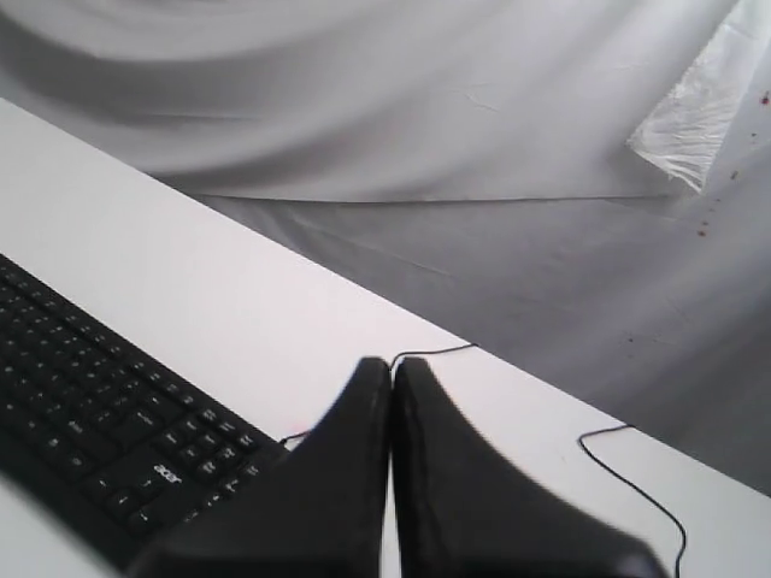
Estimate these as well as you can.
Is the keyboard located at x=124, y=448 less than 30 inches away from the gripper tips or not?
Yes.
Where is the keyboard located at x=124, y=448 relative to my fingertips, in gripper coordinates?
Left: 7.2 inches, down: 7.7 inches, forward: 9.9 inches.
